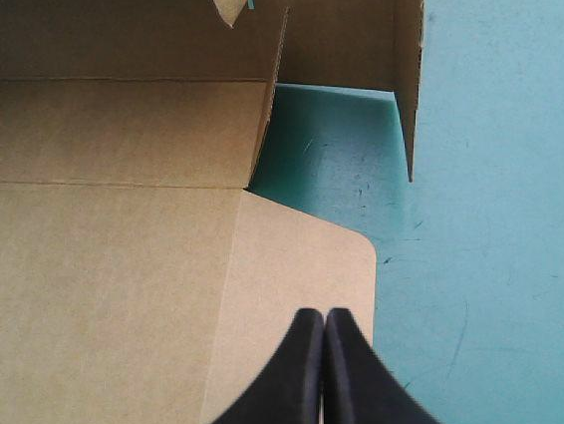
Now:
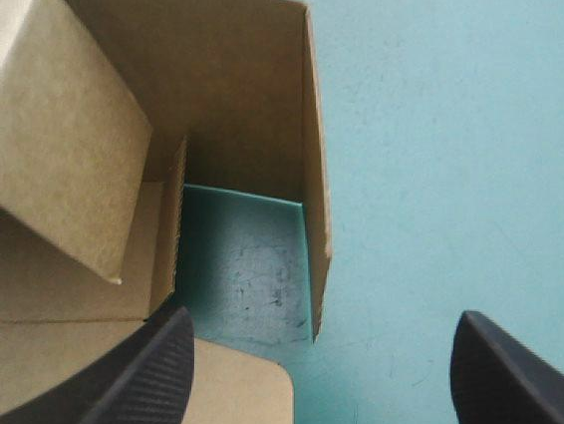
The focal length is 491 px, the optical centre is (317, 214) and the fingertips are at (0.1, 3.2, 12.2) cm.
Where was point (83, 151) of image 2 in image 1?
out of view
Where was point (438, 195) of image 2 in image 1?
out of view
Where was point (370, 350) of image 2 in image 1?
[487, 258]
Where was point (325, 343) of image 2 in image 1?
[436, 245]
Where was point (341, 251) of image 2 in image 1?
[462, 165]
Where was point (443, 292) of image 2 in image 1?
out of view
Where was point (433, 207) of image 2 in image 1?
out of view
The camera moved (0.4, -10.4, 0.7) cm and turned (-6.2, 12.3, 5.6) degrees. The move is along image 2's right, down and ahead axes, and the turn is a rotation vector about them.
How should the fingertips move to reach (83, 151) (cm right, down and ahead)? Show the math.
Same point in image 1: out of view, so can't triangulate
Depth ~ 20.7 cm
Right of the camera = (x - centre x) * depth / focal length = (83 - 317) * 20.7 / 491 = -9.9 cm
Down from the camera = (y - centre y) * depth / focal length = (151 - 214) * 20.7 / 491 = -2.7 cm
Offset = (right, down, depth) - fingertips = (-9.9, -2.7, 20.7) - (0.1, 3.2, 12.2) = (-10.0, -5.9, 8.5) cm
Between the fingers? no
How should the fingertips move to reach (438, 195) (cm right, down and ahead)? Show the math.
Same point in image 1: out of view, so can't triangulate
Depth ~ 36.3 cm
Right of the camera = (x - centre x) * depth / focal length = (438 - 317) * 36.3 / 491 = 8.9 cm
Down from the camera = (y - centre y) * depth / focal length = (195 - 214) * 36.3 / 491 = -1.4 cm
Offset = (right, down, depth) - fingertips = (8.9, -1.4, 36.3) - (0.1, 3.2, 12.2) = (8.8, -4.6, 24.1) cm
Between the fingers? no
